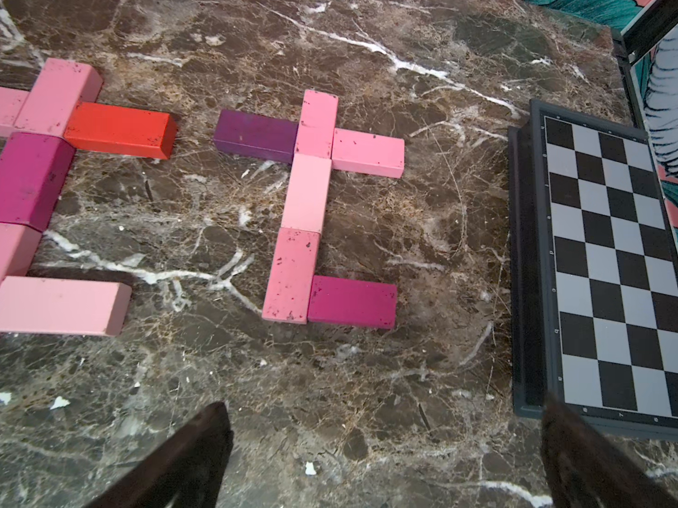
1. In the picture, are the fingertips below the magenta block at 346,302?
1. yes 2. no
1. yes
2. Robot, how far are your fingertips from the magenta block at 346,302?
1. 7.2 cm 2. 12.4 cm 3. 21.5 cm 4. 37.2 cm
2. 12.4 cm
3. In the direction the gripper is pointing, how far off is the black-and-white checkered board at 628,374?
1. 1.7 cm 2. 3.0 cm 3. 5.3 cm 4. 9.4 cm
4. 9.4 cm
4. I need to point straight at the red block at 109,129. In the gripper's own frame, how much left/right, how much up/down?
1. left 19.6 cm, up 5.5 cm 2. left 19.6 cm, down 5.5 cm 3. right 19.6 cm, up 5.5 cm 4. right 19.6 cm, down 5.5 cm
1. left 19.6 cm, up 5.5 cm
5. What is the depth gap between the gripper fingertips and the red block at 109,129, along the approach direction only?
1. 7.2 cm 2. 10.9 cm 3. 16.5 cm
3. 16.5 cm
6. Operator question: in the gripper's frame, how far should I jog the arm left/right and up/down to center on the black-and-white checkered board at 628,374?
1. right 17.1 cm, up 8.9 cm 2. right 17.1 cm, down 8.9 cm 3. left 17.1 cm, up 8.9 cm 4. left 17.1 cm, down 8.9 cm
2. right 17.1 cm, down 8.9 cm
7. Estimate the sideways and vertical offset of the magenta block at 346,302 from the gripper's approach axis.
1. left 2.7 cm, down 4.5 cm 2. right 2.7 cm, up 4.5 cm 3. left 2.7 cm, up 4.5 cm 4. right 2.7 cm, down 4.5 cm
1. left 2.7 cm, down 4.5 cm
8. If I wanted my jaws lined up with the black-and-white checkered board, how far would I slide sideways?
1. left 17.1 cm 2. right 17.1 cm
2. right 17.1 cm
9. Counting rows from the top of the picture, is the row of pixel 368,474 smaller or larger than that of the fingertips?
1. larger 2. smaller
1. larger
